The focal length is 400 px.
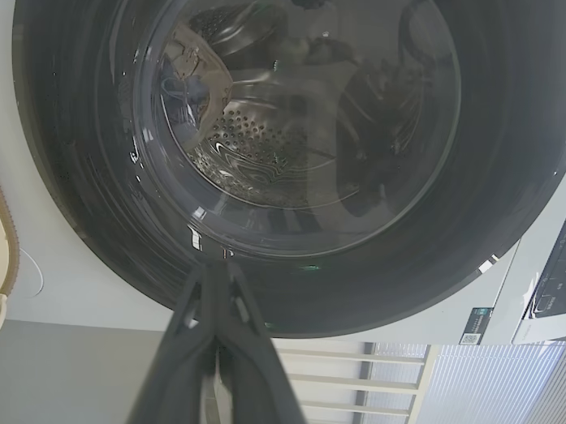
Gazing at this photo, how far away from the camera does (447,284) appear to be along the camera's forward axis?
0.399 m

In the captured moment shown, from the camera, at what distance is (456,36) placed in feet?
1.077

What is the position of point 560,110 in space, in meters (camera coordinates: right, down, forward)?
(0.205, -0.075, 0.314)

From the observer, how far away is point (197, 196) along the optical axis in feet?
1.426

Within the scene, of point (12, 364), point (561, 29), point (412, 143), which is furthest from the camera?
point (12, 364)

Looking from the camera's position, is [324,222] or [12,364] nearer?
[324,222]

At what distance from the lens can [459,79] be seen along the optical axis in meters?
0.349

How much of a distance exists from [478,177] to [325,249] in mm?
153

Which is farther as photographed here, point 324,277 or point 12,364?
point 12,364

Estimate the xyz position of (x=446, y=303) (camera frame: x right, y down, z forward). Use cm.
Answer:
(18.3, 10.4, 47.7)

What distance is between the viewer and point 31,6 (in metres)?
0.282

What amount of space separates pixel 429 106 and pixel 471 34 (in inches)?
2.66

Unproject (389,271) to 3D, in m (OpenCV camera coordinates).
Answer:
(0.105, 0.060, 0.414)

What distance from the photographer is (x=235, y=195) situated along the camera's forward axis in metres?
0.440

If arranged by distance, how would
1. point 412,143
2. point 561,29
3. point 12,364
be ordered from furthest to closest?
point 12,364, point 412,143, point 561,29

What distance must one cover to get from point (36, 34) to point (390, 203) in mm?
350

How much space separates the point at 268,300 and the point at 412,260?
0.150 meters

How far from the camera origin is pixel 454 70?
34.9 cm

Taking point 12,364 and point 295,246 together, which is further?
point 12,364

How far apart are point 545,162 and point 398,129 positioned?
116 millimetres

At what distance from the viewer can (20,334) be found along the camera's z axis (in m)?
0.605

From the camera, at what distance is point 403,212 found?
1.298 ft

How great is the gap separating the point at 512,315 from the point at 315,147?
302 mm
